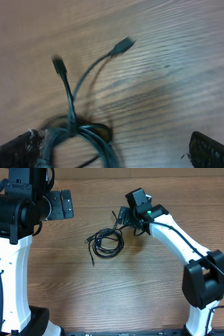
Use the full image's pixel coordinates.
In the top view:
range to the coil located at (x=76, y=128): 207mm
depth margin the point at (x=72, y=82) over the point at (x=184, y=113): 44mm
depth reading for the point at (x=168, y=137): 183mm
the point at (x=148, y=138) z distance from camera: 190mm
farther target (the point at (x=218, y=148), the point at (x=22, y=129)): the point at (x=22, y=129)
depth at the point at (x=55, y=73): 231mm
